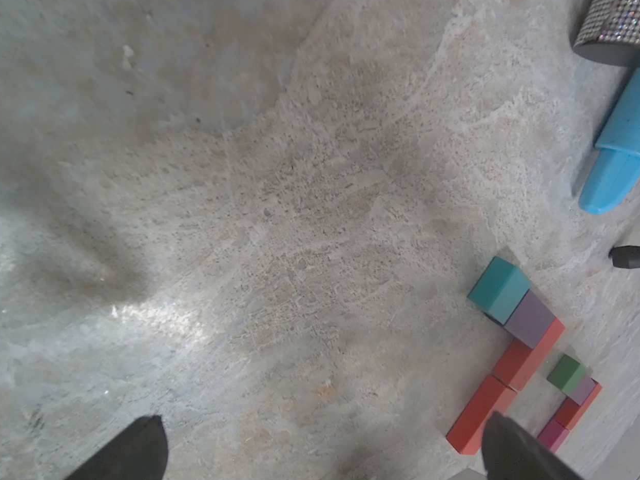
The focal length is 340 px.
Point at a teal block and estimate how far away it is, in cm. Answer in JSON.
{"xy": [501, 288], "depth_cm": 20.0}
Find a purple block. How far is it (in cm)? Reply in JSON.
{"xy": [531, 318], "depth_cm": 23.2}
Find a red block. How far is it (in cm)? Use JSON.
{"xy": [494, 395], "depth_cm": 25.9}
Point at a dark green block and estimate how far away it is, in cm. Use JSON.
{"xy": [569, 371], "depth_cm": 32.2}
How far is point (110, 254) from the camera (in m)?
0.106
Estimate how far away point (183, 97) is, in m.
0.100
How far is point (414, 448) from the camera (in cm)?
25.0
